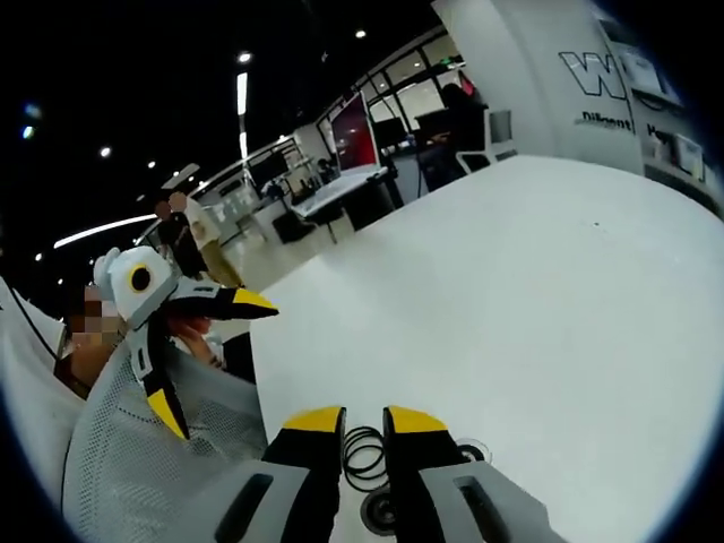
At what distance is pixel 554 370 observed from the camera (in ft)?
0.515

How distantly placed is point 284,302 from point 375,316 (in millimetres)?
214

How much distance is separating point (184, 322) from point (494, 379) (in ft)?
1.078

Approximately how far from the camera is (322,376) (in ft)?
0.871

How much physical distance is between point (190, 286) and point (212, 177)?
523.4cm

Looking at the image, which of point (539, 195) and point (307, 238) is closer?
point (539, 195)

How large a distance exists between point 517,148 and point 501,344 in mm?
2013

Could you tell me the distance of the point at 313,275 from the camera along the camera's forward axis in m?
0.497

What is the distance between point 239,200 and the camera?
4.222m

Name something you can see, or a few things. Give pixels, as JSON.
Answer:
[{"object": "white panel", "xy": [566, 102]}]

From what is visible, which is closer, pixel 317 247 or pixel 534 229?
pixel 534 229

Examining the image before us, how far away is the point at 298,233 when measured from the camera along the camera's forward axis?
3.400m

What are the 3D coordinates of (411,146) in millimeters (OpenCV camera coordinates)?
(423, -1287, 1882)

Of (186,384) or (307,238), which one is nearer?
(186,384)

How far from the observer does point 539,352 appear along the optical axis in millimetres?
180

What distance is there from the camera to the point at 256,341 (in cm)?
37.8

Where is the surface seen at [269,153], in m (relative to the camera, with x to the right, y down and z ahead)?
(-1.988, -2.817, 4.165)

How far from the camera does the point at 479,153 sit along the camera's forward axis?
54.04 inches
